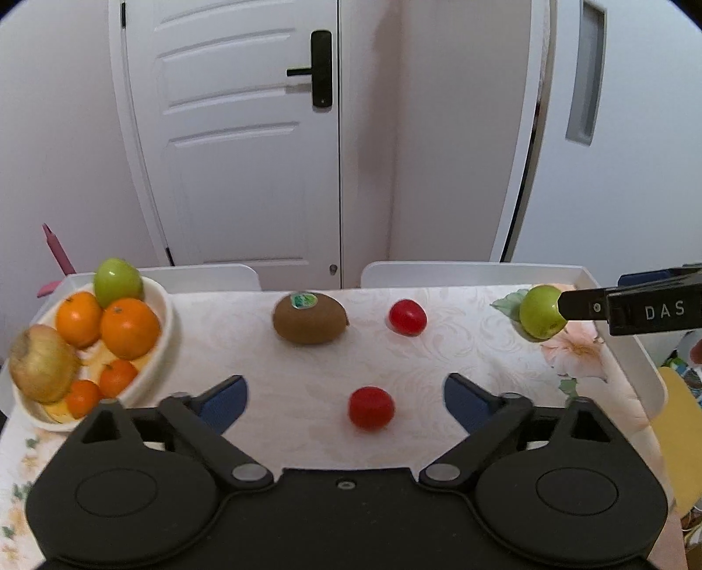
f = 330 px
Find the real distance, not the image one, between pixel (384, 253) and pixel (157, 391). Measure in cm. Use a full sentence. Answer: A string stretched from pixel (384, 253) to pixel (157, 391) would measure 114.9 centimetres.
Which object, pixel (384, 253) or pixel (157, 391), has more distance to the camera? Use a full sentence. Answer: Of pixel (384, 253) and pixel (157, 391), the one farther from the camera is pixel (384, 253).
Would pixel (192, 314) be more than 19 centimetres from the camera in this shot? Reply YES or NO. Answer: YES
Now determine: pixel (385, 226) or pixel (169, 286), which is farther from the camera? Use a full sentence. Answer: Between pixel (169, 286) and pixel (385, 226), the one that lies farther from the camera is pixel (385, 226).
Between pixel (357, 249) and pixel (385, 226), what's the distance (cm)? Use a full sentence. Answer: A string stretched from pixel (357, 249) to pixel (385, 226) would measure 14.8 centimetres.
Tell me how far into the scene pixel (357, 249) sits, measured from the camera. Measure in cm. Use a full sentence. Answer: The camera sees pixel (357, 249) at a depth of 128.8 centimetres.
